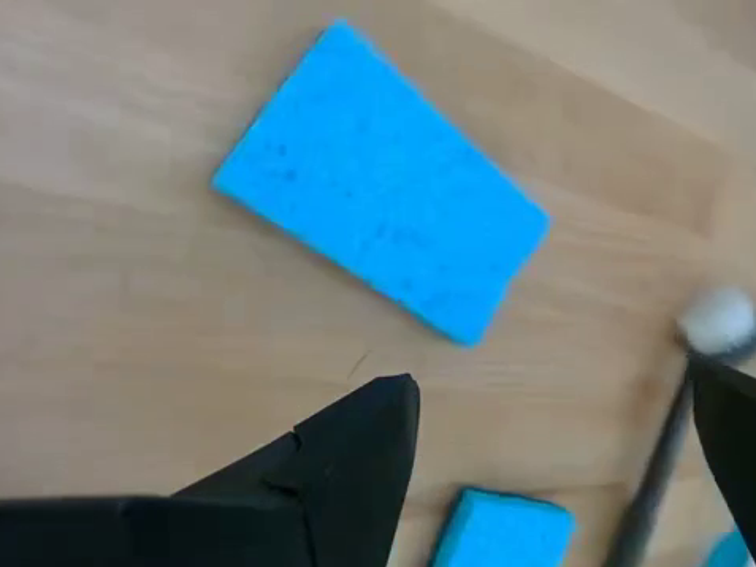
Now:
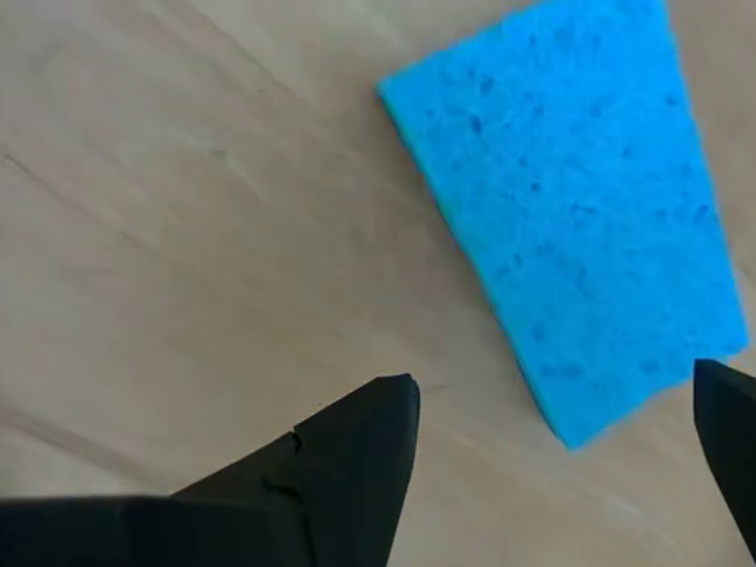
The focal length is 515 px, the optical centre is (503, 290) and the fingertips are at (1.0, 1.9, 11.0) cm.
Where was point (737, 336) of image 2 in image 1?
[541, 222]
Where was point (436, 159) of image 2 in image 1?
[272, 207]
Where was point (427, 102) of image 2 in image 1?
[250, 176]
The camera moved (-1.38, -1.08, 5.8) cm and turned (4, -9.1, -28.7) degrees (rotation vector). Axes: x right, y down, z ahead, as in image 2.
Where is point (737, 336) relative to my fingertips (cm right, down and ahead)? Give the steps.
In image 1: (541, 222)
Lens distortion: small
With the camera's turn undone = (541, 222) rotated by (-4, 9.1, 28.7) degrees = (641, 303)
Shift in x = 641 - 737 = -96 px
Pixels from centre = 641 - 503 = 138 px
Depth = (focal length * move right - pixels from centre * move ahead) / shift = (515 * (-1.38) - 138 * 5.8) / (-96) = (-710.7 - 800.4) / (-96) = -1511.1 / (-96) = 15.7 cm
Right of the camera = (x - centre x) * depth / focal length = (737 - 503) * 15.7 / 515 = 7.1 cm
Down from the camera = (y - centre y) * depth / focal length = (336 - 290) * 15.7 / 515 = 1.4 cm
Offset = (right, down, depth) - fingertips = (7.1, 1.4, 15.7) - (1.0, 1.9, 11.0) = (6.1, -0.5, 4.7) cm
Between the fingers? no
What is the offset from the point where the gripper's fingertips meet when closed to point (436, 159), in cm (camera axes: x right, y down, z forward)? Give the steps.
In image 1: (272, 207)
Lens distortion: small
With the camera's turn undone = (272, 207) rotated by (-4, 9.1, 28.7) degrees = (418, 170)
Shift in x = 418 - 436 = -18 px
Pixels from centre = 418 - 503 = -85 px
Depth = (focal length * move right - pixels from centre * move ahead) / shift = (515 * (-1.38) - (-85) * 5.8) / (-18) = (-710.7 - (-493)) / (-18) = -217.7 / (-18) = 12.1 cm
Right of the camera = (x - centre x) * depth / focal length = (436 - 503) * 12.1 / 515 = -1.6 cm
Down from the camera = (y - centre y) * depth / focal length = (159 - 290) * 12.1 / 515 = -3.1 cm
Offset = (right, down, depth) - fingertips = (-1.6, -3.1, 12.1) - (1.0, 1.9, 11.0) = (-2.6, -5.0, 1.1) cm
Between the fingers? no
